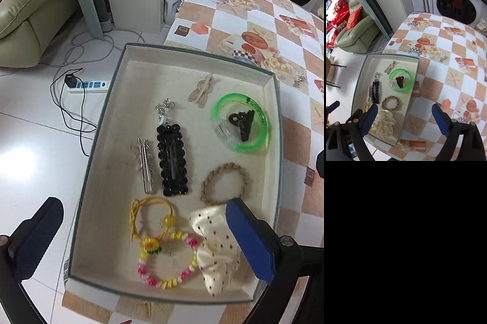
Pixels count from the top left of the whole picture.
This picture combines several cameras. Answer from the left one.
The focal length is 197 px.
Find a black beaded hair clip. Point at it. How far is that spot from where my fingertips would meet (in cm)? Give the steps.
Where the fingertips would meet: pixel (144, 193), depth ≈ 13.1 cm
Black beaded hair clip: pixel (171, 160), depth ≈ 21.3 cm
Ahead = object depth − fingertip depth = 21.3 − 13.1 = 8.2 cm
Right of the fingertips ≈ 3.0 cm
Down from the fingertips ≈ -1.5 cm
Straight-line distance = √(ahead² + right² + down²) = √(8.2² + 3.0² + (-1.5)²) = 8.9 cm
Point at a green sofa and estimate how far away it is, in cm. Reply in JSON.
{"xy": [15, 17], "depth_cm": 48.1}
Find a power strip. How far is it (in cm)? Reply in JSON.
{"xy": [88, 85], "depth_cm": 88.7}
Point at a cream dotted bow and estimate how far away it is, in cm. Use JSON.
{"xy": [209, 256], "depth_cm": 14.5}
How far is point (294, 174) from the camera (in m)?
0.21
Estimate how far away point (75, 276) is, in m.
0.16
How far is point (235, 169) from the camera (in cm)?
21.3
